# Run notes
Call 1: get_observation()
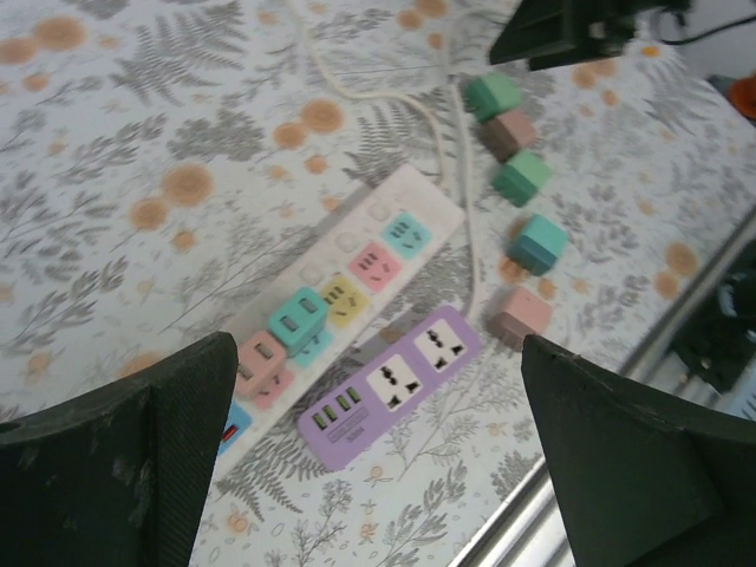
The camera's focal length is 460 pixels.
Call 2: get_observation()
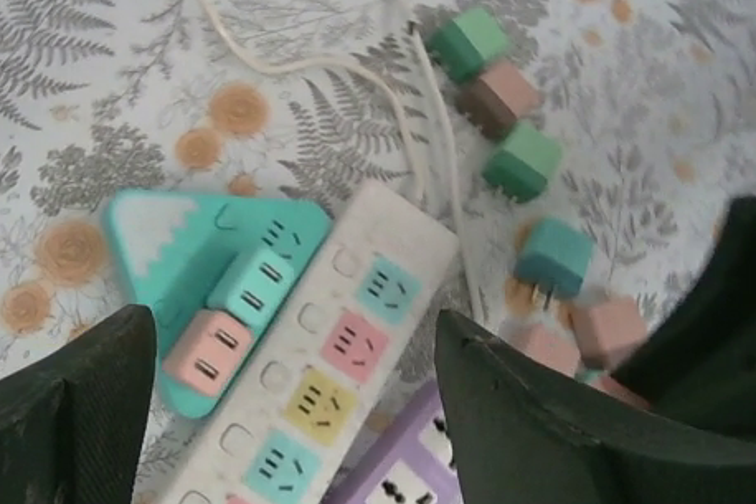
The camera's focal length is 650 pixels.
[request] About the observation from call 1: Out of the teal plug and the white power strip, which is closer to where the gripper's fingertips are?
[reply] white power strip
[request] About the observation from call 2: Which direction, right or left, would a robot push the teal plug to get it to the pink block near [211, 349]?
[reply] left
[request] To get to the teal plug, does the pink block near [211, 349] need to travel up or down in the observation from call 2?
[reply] up
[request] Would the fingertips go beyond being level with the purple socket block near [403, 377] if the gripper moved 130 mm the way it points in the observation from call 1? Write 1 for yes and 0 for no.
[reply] 1
